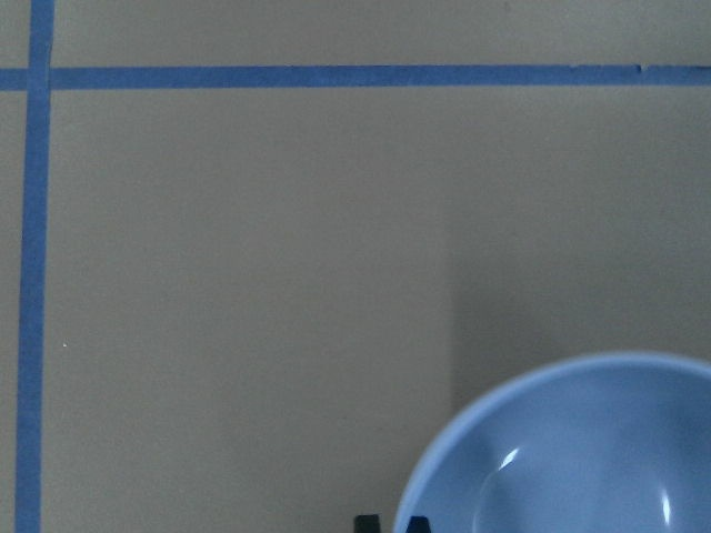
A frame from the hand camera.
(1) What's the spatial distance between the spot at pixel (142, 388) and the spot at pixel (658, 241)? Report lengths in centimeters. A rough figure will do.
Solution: Somewhere around 23 cm.
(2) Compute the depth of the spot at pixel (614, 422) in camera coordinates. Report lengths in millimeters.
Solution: Estimated at 207 mm.
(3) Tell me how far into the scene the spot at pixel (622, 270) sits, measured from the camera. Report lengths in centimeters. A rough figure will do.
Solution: Roughly 23 cm.
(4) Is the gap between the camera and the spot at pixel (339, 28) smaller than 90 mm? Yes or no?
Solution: No
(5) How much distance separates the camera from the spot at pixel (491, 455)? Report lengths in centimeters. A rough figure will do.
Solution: It's about 21 cm away.
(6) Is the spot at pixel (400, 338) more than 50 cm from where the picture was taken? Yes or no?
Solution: No
